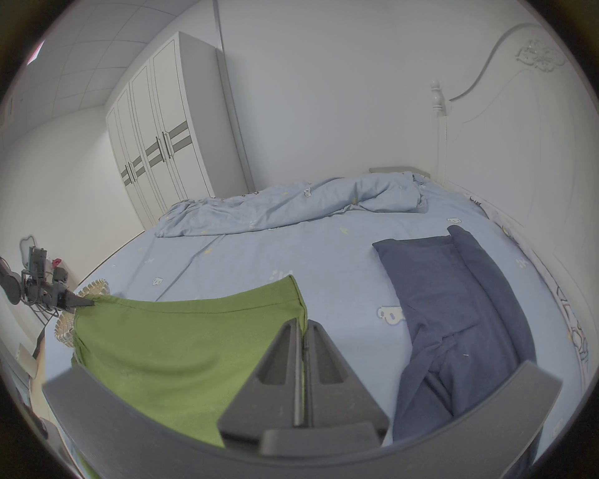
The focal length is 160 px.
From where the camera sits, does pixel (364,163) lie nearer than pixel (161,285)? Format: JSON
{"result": false}
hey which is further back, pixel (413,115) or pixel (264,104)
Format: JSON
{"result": "pixel (264,104)"}
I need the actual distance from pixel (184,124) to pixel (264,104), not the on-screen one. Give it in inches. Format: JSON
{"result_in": 26.8}
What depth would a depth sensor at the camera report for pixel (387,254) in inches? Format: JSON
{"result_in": 11.6}
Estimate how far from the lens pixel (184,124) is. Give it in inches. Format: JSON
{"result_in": 34.5}
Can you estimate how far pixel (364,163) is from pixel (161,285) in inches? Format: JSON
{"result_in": 59.5}
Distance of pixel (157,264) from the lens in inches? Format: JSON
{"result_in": 18.4}
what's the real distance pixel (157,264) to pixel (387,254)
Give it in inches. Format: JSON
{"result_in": 28.2}
